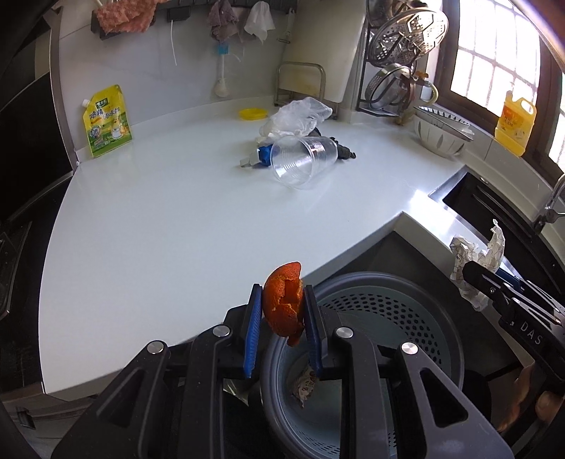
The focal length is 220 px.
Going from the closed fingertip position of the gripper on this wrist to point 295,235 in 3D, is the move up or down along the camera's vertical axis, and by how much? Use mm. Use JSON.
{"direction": "up", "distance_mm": 36}

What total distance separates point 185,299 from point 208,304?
0.021 metres

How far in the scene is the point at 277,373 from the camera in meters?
0.191

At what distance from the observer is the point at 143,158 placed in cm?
35.4

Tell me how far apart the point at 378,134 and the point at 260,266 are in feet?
1.786

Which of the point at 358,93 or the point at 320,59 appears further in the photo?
the point at 358,93

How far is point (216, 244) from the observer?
0.209m

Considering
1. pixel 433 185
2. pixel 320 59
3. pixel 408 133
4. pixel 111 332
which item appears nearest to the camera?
pixel 111 332

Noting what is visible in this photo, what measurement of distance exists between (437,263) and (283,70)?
2.253ft

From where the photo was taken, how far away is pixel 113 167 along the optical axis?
0.335 m

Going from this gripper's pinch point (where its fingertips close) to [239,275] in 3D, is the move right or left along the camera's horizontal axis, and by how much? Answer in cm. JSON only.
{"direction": "left", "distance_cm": 3.8}

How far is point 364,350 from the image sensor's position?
2.54 inches

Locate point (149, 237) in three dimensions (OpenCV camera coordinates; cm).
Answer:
(-14.8, 0.1, 20.9)

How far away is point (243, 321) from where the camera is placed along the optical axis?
0.083 m

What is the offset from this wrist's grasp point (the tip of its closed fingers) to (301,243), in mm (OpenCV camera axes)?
(19, -28, 86)

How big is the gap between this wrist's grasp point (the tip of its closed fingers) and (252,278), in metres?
0.060

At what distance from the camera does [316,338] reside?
75 millimetres

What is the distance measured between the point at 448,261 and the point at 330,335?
0.255 m

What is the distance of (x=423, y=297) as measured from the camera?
0.251 metres

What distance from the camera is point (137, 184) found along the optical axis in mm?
284

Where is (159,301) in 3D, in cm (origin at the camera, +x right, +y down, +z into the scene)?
(-10.6, 5.6, 15.9)

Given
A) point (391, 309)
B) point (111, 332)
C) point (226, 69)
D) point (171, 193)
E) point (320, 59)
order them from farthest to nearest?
point (226, 69) > point (320, 59) > point (391, 309) > point (171, 193) > point (111, 332)

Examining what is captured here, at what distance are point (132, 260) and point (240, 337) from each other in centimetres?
18.0

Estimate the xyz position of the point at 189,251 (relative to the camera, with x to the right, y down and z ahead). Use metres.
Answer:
(-0.093, 0.015, 0.200)

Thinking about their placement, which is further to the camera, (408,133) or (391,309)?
(408,133)

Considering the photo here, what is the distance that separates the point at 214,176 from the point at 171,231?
0.392 feet
